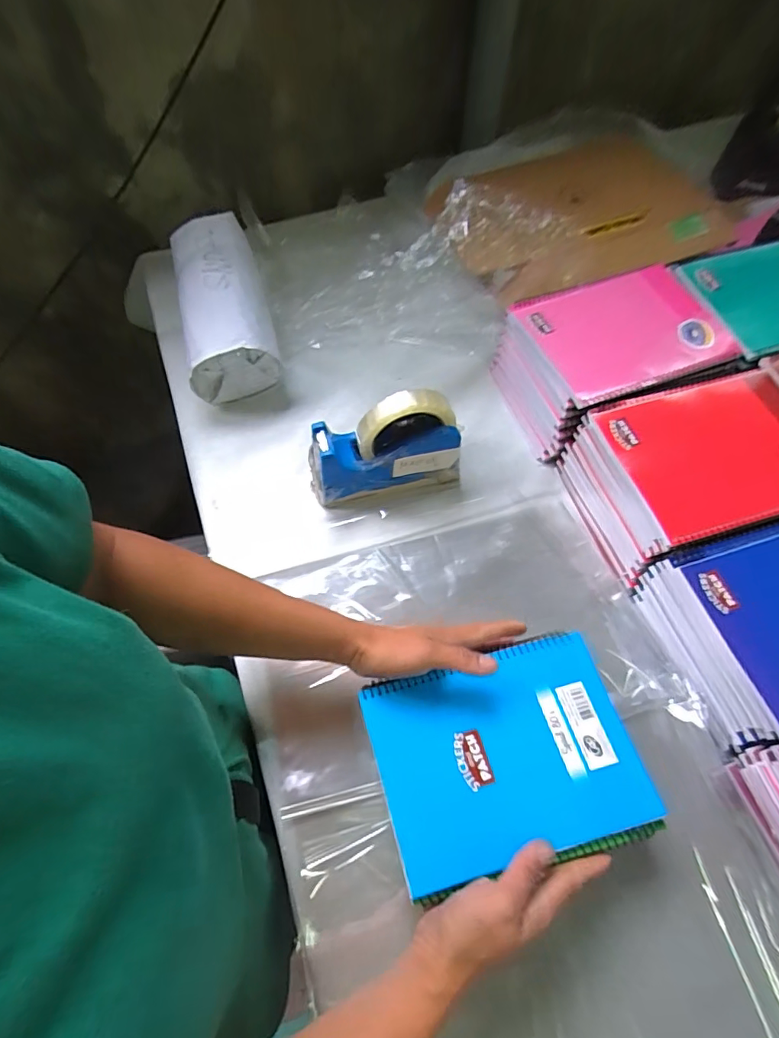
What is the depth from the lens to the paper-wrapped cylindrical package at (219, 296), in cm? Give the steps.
Edge pixels: (212, 214), (239, 400)
Actual size across the view ≈ 24.3 cm
Apparent size = √((239 − 212)² + (400 − 214)²) = 188 px
Focal length ≈ 480 px
Distance from the camera = focal length × actual size ÷ apparent size = 480 × 24.3 ÷ 188 = 62.0 cm
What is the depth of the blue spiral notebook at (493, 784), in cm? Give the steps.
Edge pixels: (386, 806), (627, 732)
Actual size across the view ≈ 19.9 cm
Apparent size = √((627 − 386)² + (806 − 732)²) = 252 px
Distance from the camera = focal length × actual size ÷ apparent size = 480 × 19.9 ÷ 252 = 37.9 cm
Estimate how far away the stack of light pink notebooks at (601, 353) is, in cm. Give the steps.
Edge pixels: (506, 403), (697, 298)
Actual size across the view ≈ 25.4 cm
Apparent size = √((697 − 506)² + (403 − 298)²) = 218 px
Distance from the camera = focal length × actual size ÷ apparent size = 480 × 25.4 ÷ 218 = 55.9 cm
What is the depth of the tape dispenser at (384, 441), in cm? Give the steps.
Edge pixels: (309, 462), (459, 429)
Actual size across the view ≈ 16.2 cm
Apparent size = √((459 − 309)² + (462 − 429)²) = 154 px
Distance from the camera = focal length × actual size ÷ apparent size = 480 × 16.2 ÷ 154 = 50.5 cm
